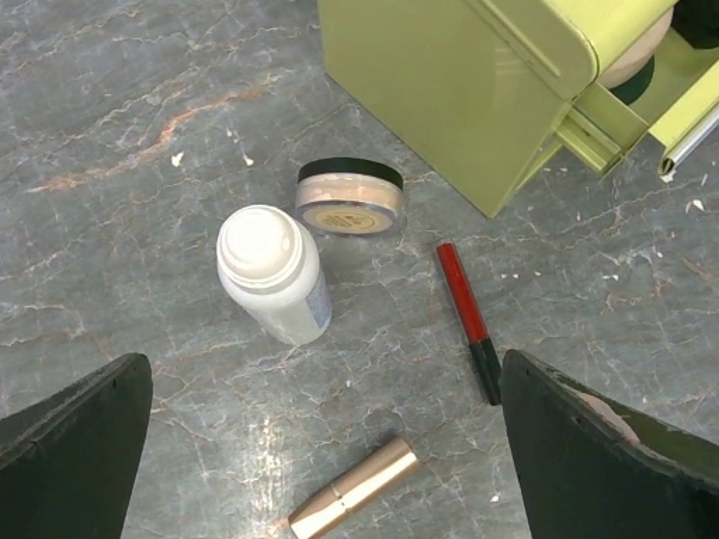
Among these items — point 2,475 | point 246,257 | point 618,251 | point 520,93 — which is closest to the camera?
point 2,475

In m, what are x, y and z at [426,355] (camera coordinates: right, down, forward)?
(0.040, 0.052, 0.367)

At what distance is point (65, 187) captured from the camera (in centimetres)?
39.3

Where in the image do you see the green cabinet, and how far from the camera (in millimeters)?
[429, 79], 313 millimeters

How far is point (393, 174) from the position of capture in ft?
1.122

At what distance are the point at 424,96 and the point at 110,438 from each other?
0.861 feet

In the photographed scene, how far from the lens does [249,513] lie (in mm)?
344

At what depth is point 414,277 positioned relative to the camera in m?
0.378

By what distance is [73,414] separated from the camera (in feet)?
0.327

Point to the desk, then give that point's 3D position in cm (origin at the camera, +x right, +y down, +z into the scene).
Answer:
(77, 121), at (-19.1, -10.0, 40.4)

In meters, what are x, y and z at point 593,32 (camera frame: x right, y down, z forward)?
(0.080, -0.081, 0.214)

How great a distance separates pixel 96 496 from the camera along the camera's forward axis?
0.355 feet

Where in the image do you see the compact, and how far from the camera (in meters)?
(350, 195), 0.328 meters

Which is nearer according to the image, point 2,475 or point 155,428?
point 2,475

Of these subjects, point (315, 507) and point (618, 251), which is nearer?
point (315, 507)

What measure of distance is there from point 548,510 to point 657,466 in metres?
0.042

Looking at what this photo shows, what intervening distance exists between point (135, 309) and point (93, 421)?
0.923 ft

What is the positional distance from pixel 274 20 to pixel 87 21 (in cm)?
13.2

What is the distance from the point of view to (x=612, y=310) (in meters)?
0.373

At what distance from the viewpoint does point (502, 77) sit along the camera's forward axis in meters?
0.266
